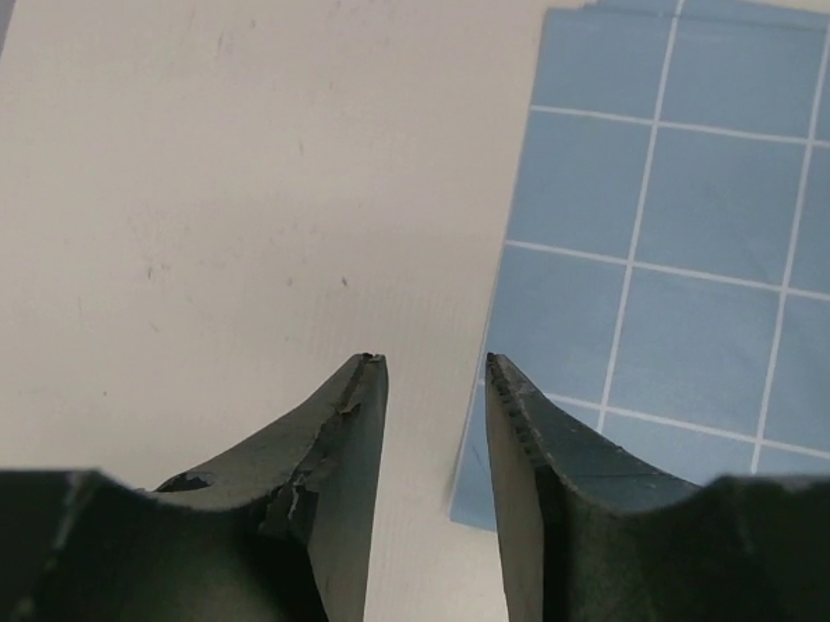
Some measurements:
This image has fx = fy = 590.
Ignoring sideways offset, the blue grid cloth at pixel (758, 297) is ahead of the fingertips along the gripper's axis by 5 in.
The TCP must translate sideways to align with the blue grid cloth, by 7 in to the right.
